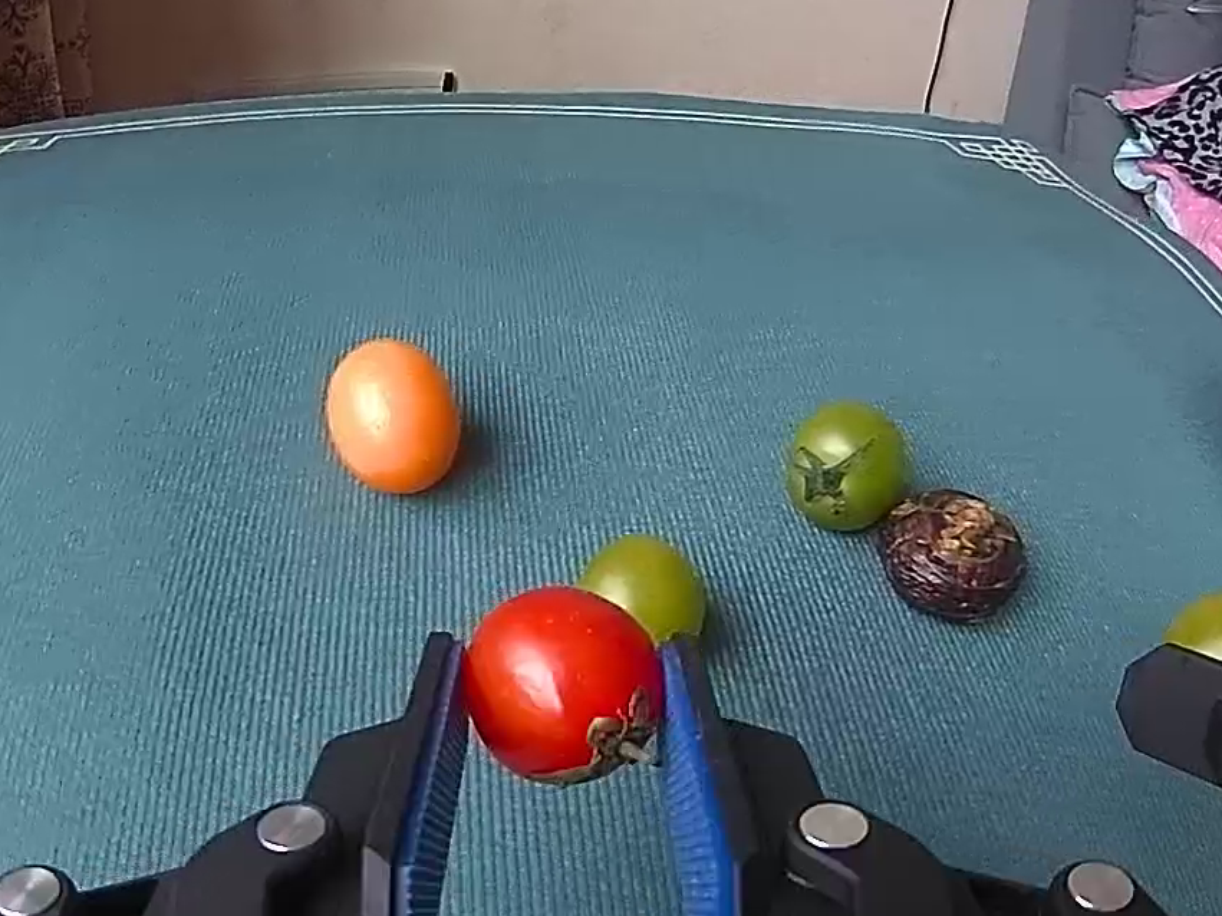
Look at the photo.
Of the two objects, the orange oval tomato at pixel [392, 424] and the red tomato at pixel [560, 676], the one with the shorter real length is the red tomato.
the on-screen vertical direction for getting the red tomato at pixel [560, 676] to the orange oval tomato at pixel [392, 424] is up
Carrying the green tomato at pixel [847, 455] to the orange oval tomato at pixel [392, 424] means a horizontal move to the left in the frame.
The red tomato at pixel [560, 676] reaches the green tomato at pixel [847, 455] after moving, by the camera's directions, 0.076 m to the right, 0.026 m up and 0.115 m forward.
the depth move for the red tomato at pixel [560, 676] to reach the orange oval tomato at pixel [392, 424], relative to the camera, is farther
